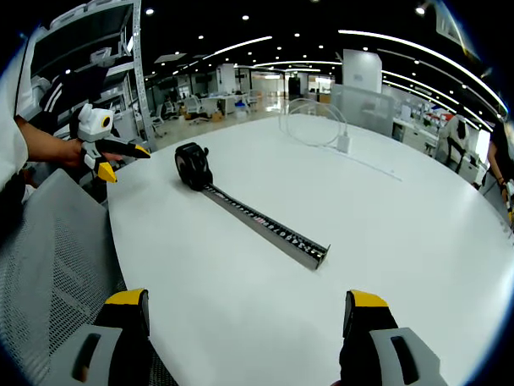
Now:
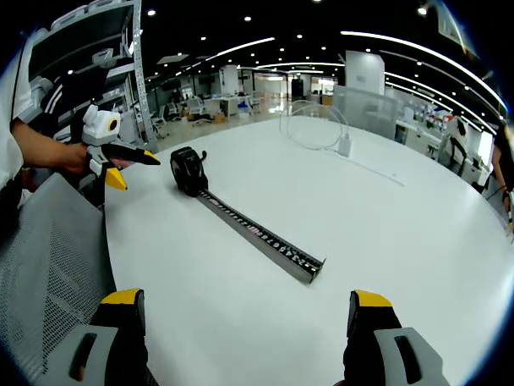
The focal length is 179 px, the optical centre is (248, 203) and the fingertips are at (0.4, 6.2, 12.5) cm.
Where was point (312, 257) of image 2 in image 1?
[317, 244]
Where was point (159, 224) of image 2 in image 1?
[165, 217]
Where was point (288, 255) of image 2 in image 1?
[294, 243]
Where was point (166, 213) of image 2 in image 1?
[170, 207]
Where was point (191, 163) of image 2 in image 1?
[196, 158]
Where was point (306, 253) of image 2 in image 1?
[311, 241]
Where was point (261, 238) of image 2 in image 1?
[268, 228]
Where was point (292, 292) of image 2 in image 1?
[297, 281]
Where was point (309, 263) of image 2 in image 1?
[315, 250]
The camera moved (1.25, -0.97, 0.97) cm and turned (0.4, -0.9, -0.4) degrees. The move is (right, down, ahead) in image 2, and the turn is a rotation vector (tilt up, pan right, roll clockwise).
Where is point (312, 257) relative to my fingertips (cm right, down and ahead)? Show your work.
Match in image 1: (317, 244)
Lens distortion: small
Corrected for the turn = (317, 244) rotated by (-0.4, 0.9, 0.4) degrees = (320, 246)
Disparity in y = 246 - 257 = -11 px
Pixels from centre = 246 - 203 = 43 px
Depth = (focal length * move down - pixels from centre * move ahead) / disparity = (179 * (-0.97) - 43 * 0.97) / (-11) = (-173.63 - 41.71) / (-11) = -215.34 / (-11) = 19.6 cm
Right of the camera: about 7.6 cm
Down from the camera: about 6.4 cm
From the fingertips = (right, down, depth) - fingertips = (7.6, 6.4, 19.6) - (0.4, 6.2, 12.5) = (7.2, 0.2, 7.1) cm
Between the fingers? no
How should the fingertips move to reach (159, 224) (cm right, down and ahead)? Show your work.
Match in image 1: (165, 217)
Lens distortion: small
Corrected for the turn = (165, 217) rotated by (-0.4, 0.9, 0.4) degrees = (168, 218)
Disparity in x = 168 - 159 = 9 px, too small to triangulate
Depth: about 26.3 cm
Right of the camera: about -14.3 cm
Down from the camera: about 3.4 cm
From the fingertips = (right, down, depth) - fingertips = (-14.3, 3.4, 26.3) - (0.4, 6.2, 12.5) = (-14.7, -2.8, 13.8) cm
Between the fingers? no
